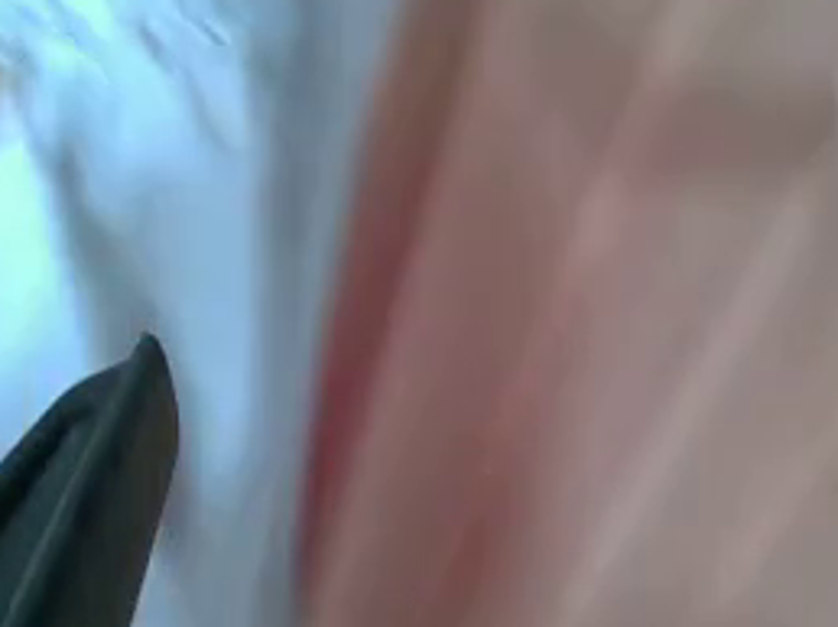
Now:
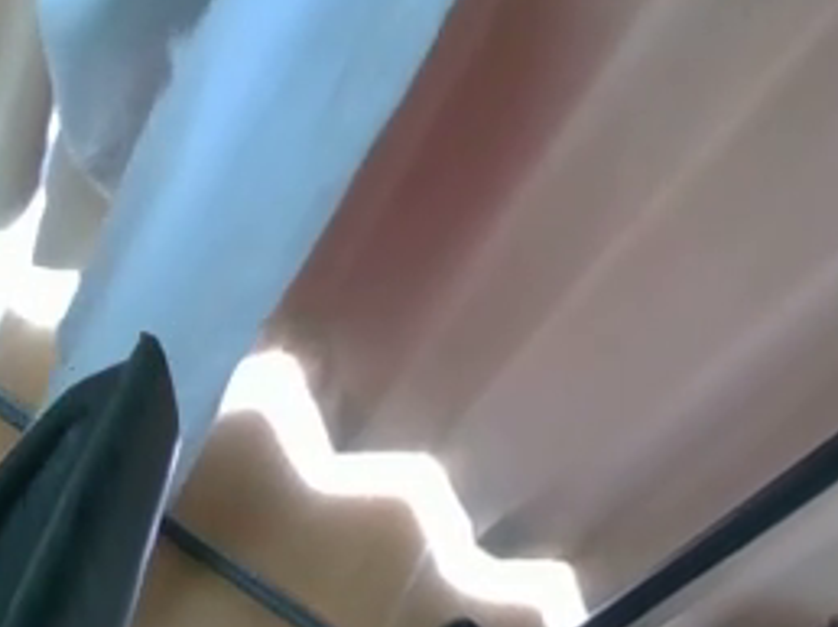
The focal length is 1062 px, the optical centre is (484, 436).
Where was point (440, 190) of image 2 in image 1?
[484, 622]
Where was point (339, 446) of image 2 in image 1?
out of view
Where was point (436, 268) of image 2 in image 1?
out of view
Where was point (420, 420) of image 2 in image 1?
out of view
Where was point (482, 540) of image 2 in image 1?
out of view
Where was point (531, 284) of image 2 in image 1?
out of view
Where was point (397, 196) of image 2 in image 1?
out of view
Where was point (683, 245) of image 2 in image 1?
out of view
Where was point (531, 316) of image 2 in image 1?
out of view
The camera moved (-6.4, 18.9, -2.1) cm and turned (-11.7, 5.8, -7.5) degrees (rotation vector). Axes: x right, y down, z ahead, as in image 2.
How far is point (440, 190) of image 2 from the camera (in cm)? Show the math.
In image 1: (484, 622)
Lens distortion: small
Corrected for the turn = (484, 622) rotated by (11.7, -5.8, 7.5) degrees = (367, 396)
Shift in y = 396 - 190 = 206 px
Pixels from centre = 396 - 436 = -40 px
Depth = (focal length × move down - pixels from centre × move ahead) / shift = (1062 × 18.9 - (-40) × (-2.1)) / 206 = (20071.8 - 84) / 206 = 19987.8 / 206 = 97.0 cm
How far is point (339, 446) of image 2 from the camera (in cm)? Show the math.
In image 1: out of view, so can't triangulate
Depth ≈ 115.2 cm
